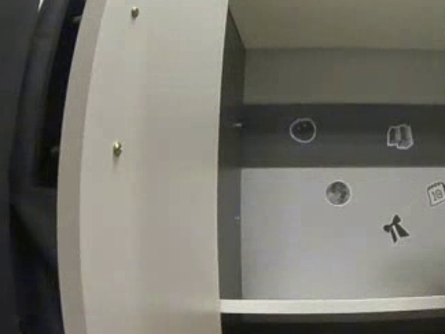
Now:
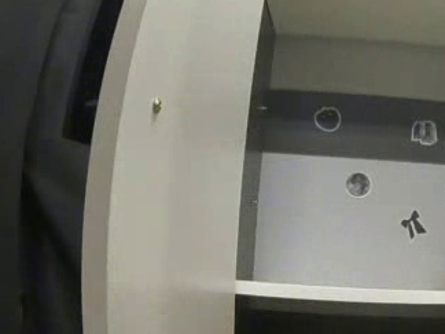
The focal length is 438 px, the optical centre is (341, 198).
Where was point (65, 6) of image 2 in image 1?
[37, 31]
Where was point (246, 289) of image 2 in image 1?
[232, 307]
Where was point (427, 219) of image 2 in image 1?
[409, 222]
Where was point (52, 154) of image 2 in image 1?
[37, 180]
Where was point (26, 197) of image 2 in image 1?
[16, 224]
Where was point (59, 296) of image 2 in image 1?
[57, 319]
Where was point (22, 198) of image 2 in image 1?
[12, 226]
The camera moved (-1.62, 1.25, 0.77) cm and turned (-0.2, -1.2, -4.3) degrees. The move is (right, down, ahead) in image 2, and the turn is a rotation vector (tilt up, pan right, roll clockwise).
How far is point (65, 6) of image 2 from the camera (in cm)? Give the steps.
Match in image 1: (37, 31)
Lens distortion: too large to triangulate
Estimated depth ≈ 80.0 cm
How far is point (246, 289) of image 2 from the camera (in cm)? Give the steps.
Match in image 1: (232, 307)
Lens distortion: too large to triangulate
Estimated depth ≈ 40.1 cm
